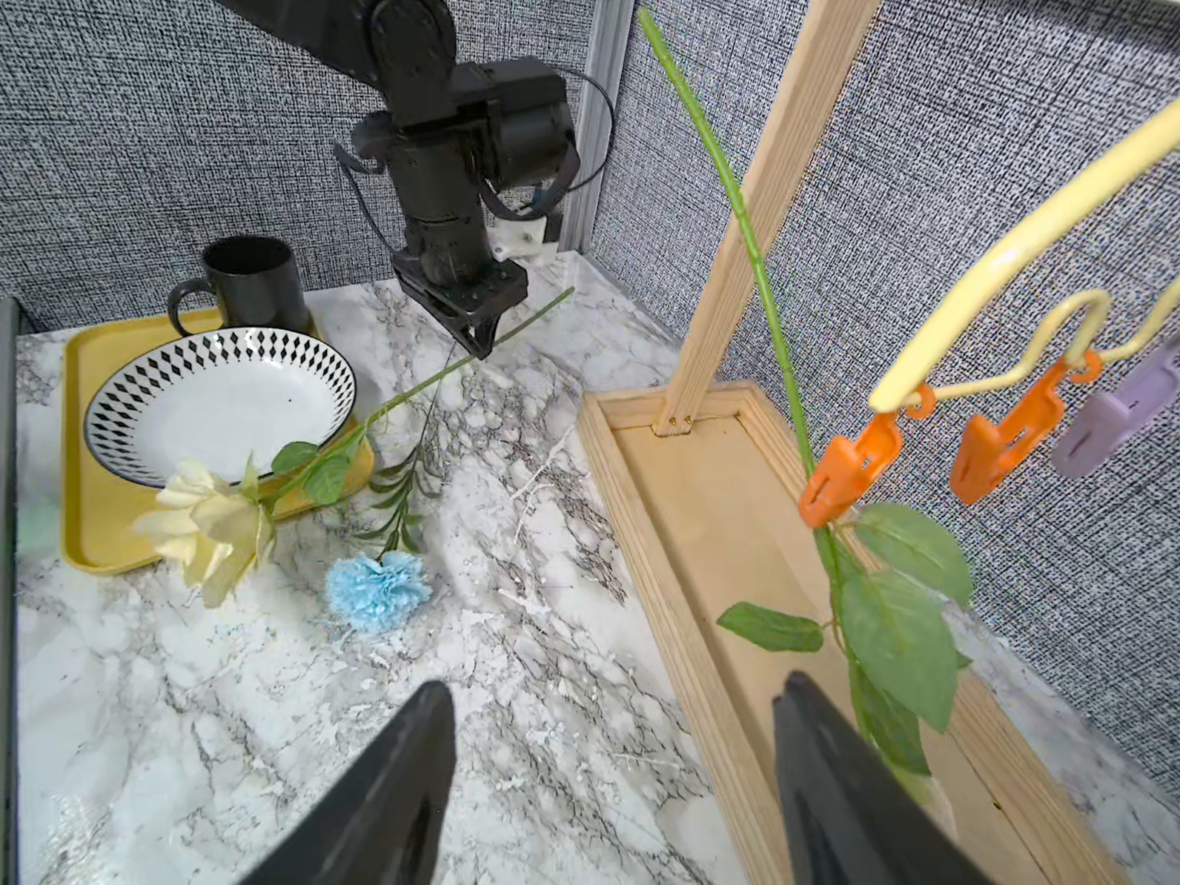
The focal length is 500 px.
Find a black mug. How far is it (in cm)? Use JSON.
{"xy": [256, 275], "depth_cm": 50.9}
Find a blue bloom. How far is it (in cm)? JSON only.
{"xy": [375, 593], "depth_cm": 37.0}
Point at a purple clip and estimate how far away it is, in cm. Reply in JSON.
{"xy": [1116, 413], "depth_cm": 19.8}
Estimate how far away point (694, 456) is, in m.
0.602
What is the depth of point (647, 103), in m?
0.761
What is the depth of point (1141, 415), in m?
0.197
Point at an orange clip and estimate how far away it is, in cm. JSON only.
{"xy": [993, 451], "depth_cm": 19.9}
